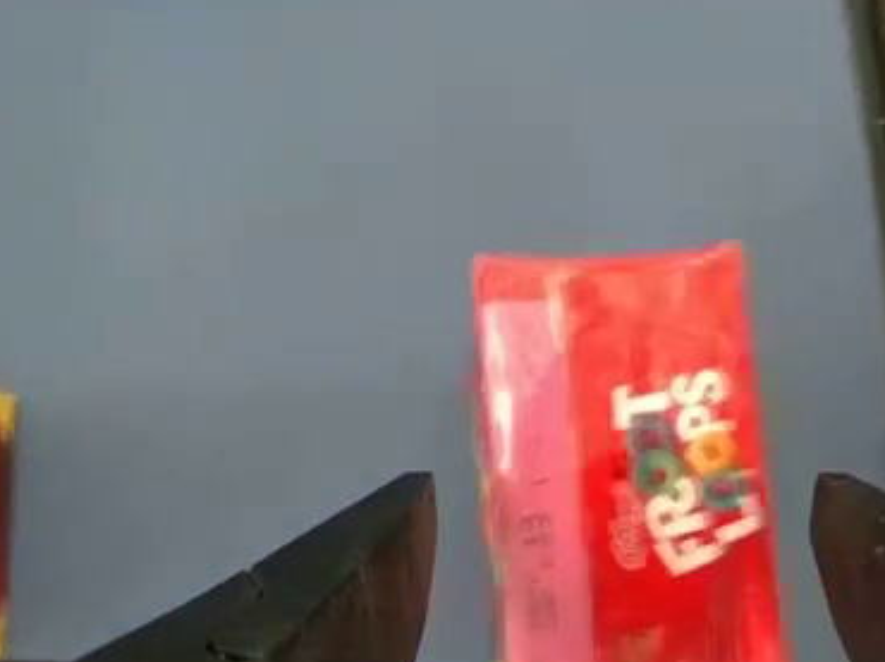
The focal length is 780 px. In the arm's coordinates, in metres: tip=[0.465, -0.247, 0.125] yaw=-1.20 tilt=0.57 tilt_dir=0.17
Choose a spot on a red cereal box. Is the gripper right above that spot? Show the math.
Red cereal box: pixel (620, 483)
Where the gripper would land: (628, 505)
Gap right in the picture ≈ -0.002 m
Gap up in the picture ≈ 0.003 m
Picture right, in the arm's axes = (cos(yaw), sin(yaw)) = (cos(-1.20), sin(-1.20)) = (0.362, -0.932)
Picture up, in the arm's axes = (-sin(yaw), cos(yaw)) = (0.932, 0.362)
Move = gap right × picture right + gap up × picture up = -0.002 × (0.362, -0.932) + 0.003 × (0.932, 0.362) = (0.002, 0.003) m
Goal = tip + move = (0.465, -0.247) + (0.002, 0.003) = (0.467, -0.244) m
Distance to move = √(0.002² + 0.003²) = 0.004 m
Lined up (within 0.02 m)? 0.004 < 0.02, so yes
